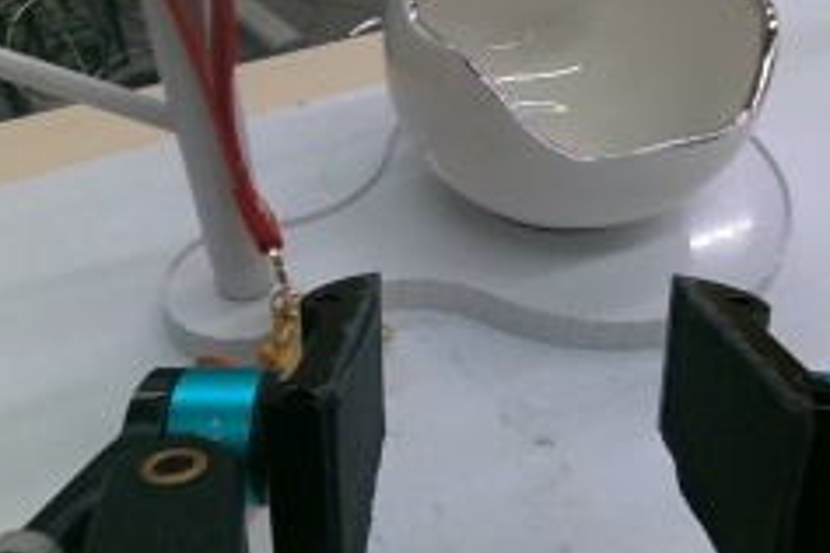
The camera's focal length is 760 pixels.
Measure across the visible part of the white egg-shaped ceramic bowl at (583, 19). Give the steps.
True size ≈ 12.9 cm
Opposite edges: (386, 54), (772, 54)
Size in the image = 772 − 386 = 386 px
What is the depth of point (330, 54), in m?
0.43
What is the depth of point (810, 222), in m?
0.32
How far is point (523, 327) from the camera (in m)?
0.27
